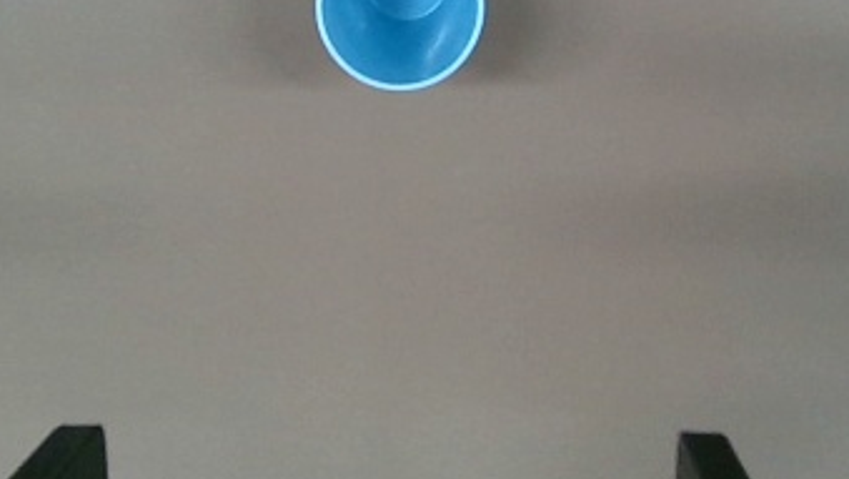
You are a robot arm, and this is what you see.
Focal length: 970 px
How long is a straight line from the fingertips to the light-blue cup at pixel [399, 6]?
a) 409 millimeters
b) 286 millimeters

a)

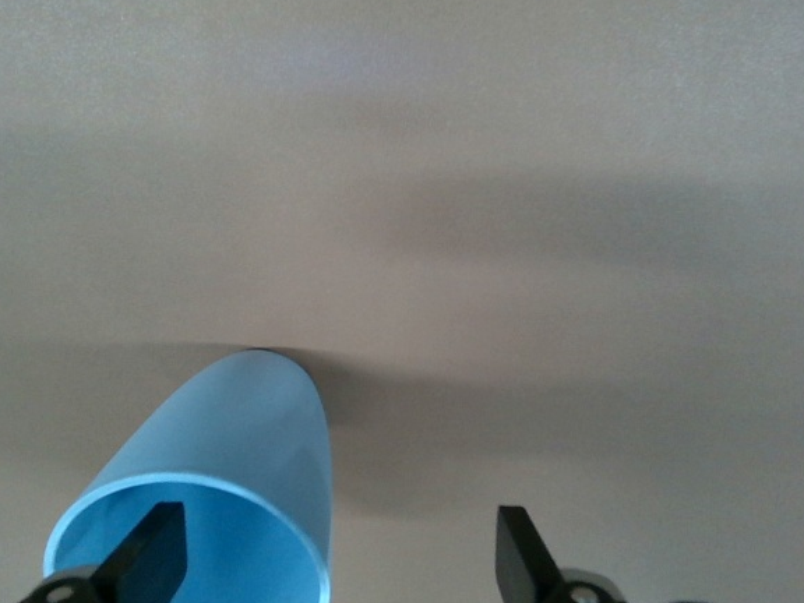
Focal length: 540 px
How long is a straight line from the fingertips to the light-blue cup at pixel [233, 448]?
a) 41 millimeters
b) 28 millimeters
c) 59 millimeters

a)

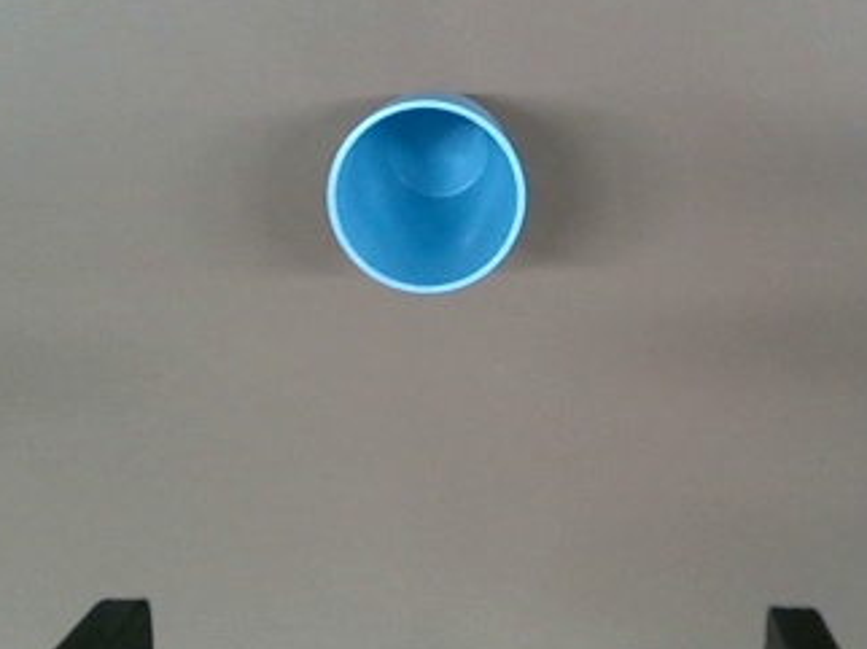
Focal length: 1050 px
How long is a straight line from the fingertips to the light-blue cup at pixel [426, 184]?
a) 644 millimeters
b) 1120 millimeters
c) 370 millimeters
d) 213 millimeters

c)

